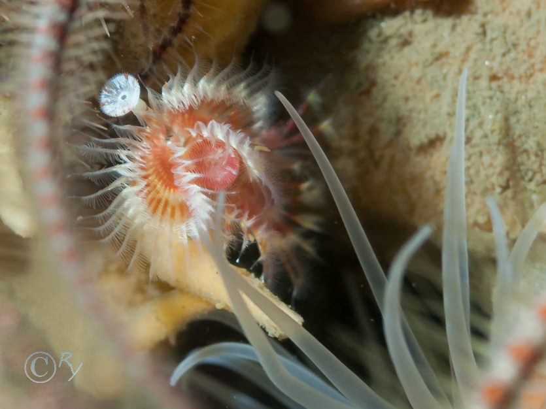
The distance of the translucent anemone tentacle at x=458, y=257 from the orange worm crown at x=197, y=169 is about 2.2cm.
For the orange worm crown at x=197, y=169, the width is 1.9cm.
